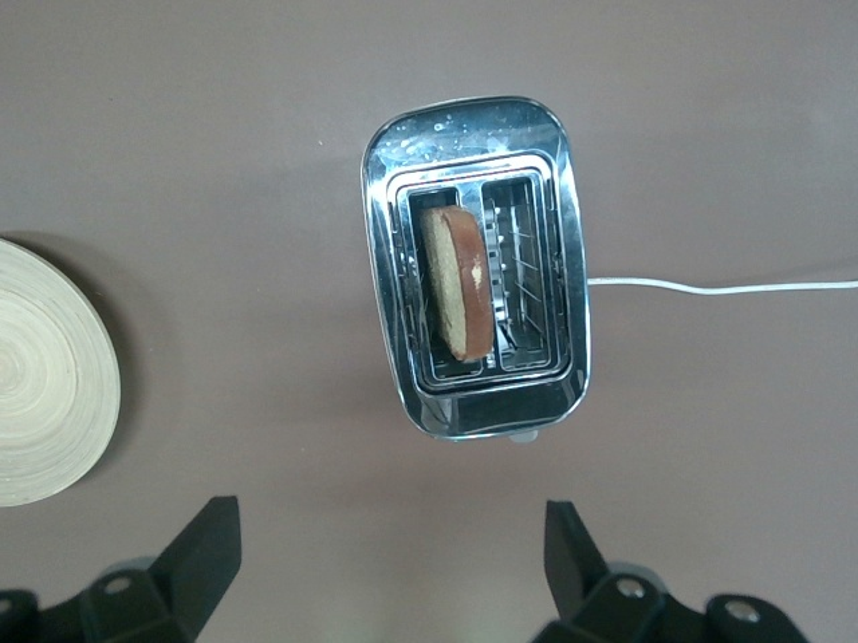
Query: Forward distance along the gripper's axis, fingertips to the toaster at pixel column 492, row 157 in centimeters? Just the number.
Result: 21.1
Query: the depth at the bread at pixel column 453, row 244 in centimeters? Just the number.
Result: 32.5
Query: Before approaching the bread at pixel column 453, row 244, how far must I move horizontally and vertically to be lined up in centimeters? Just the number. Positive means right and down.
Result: 2.6, -9.0
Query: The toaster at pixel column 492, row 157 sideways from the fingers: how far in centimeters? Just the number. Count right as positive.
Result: 5.4
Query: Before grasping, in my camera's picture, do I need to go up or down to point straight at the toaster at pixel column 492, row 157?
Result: up
